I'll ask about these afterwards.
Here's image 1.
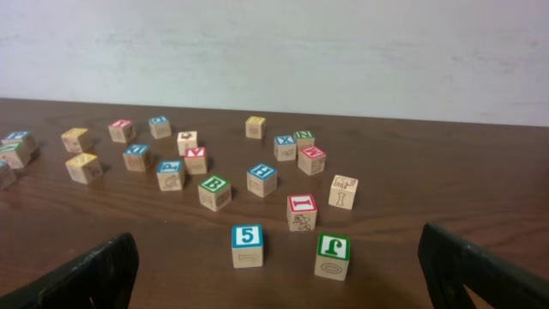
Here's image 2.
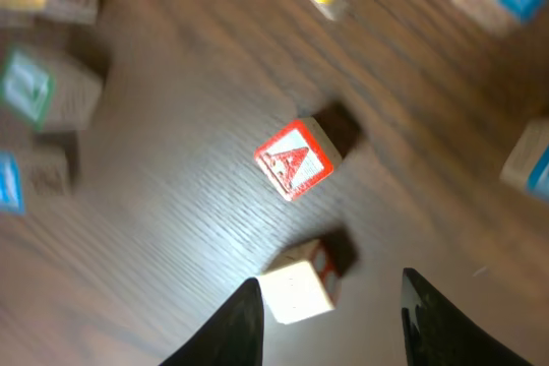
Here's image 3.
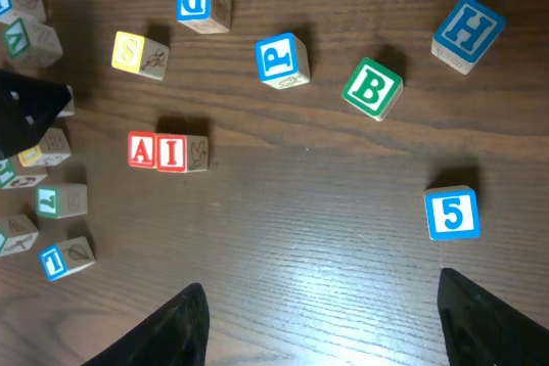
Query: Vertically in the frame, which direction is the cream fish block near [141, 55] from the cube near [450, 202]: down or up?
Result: Up.
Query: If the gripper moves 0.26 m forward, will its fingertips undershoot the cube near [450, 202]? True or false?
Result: False.
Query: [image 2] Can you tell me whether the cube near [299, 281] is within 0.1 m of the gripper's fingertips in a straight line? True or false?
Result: True.
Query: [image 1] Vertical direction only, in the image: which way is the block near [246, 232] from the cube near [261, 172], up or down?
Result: Down.
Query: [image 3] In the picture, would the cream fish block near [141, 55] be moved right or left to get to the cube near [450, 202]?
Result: Right.
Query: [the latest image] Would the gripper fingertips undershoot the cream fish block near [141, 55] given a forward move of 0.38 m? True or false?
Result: False.
